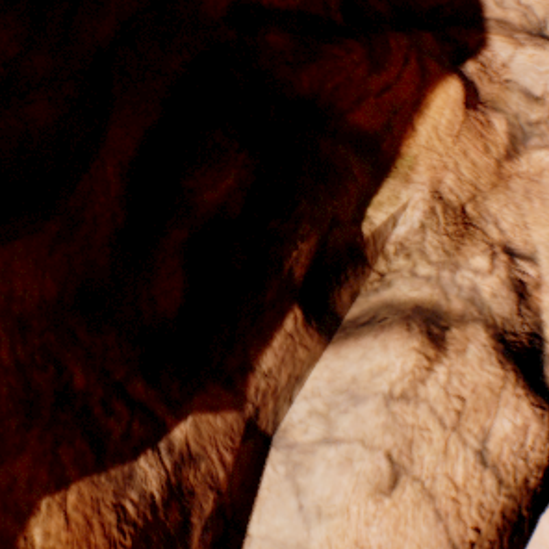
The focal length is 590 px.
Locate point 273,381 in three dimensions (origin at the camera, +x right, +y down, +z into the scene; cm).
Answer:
(-5, 67, 420)

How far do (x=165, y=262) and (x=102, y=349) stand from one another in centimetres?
67

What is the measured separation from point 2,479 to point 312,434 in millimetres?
1998

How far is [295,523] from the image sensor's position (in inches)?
155

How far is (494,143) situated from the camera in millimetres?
5313

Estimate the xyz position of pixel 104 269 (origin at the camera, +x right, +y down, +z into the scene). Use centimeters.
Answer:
(-111, -4, 376)

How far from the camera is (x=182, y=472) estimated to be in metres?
3.59

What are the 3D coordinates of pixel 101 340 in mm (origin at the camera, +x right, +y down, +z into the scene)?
(-1091, 396, 3656)

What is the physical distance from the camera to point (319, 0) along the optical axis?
517 cm

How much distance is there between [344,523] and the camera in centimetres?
388

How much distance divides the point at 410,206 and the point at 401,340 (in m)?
1.06

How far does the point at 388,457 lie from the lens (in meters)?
4.07

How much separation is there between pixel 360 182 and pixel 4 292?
263cm

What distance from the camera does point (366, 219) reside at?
4523mm

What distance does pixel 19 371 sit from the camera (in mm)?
3236

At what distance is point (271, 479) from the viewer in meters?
4.16

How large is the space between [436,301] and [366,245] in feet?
1.91

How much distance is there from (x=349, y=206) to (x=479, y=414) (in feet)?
5.07
